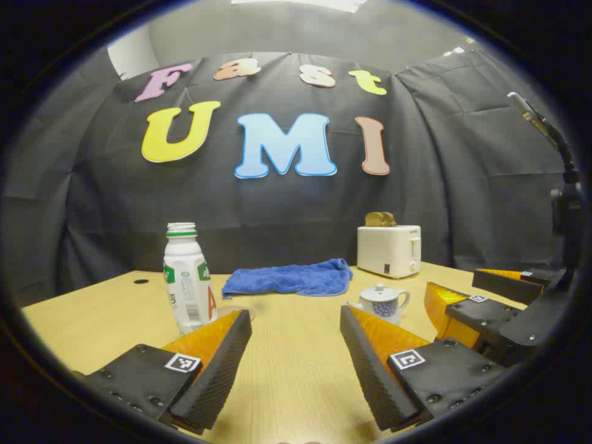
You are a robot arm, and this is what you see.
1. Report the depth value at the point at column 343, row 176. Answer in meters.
around 0.704 meters
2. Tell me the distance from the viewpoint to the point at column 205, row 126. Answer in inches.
around 26.2 inches
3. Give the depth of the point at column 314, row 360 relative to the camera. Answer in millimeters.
around 224 millimeters
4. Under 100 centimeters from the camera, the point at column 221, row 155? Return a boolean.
true
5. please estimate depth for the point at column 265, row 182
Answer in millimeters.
around 682 millimeters
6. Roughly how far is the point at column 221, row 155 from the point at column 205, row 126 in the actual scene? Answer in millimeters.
around 189 millimeters
